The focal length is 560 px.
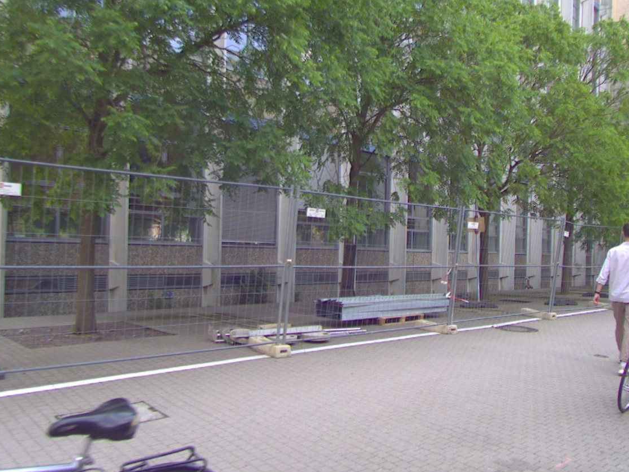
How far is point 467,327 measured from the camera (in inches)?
379

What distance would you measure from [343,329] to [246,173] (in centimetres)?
286

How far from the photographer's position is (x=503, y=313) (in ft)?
38.2

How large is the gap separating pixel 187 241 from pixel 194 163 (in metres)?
8.79

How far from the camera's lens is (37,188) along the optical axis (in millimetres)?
6505

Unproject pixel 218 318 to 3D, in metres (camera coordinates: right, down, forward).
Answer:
(-1.73, 1.44, 10.08)

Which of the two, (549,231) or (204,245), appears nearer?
(204,245)

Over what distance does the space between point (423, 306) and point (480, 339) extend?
2.11 meters

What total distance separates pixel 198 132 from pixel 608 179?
32.6 ft

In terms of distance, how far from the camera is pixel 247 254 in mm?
16767

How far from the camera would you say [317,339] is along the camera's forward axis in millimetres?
7659

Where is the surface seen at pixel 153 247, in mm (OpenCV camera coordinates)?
(-4248, 306, 14685)

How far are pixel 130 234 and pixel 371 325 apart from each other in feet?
25.6

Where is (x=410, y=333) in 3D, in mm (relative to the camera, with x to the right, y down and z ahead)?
(1515, 1471, 8831)

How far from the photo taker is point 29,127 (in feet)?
19.6

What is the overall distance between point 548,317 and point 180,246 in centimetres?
931

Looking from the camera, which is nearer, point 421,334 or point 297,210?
point 297,210

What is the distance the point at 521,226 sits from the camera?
92.4 ft

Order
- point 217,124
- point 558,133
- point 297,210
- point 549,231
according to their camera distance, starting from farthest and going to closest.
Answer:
1. point 549,231
2. point 558,133
3. point 217,124
4. point 297,210

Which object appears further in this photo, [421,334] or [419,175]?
[419,175]

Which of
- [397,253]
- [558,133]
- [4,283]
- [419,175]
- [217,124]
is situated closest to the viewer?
[217,124]

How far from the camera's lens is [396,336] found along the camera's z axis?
8421 millimetres

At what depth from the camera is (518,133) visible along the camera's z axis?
540 inches
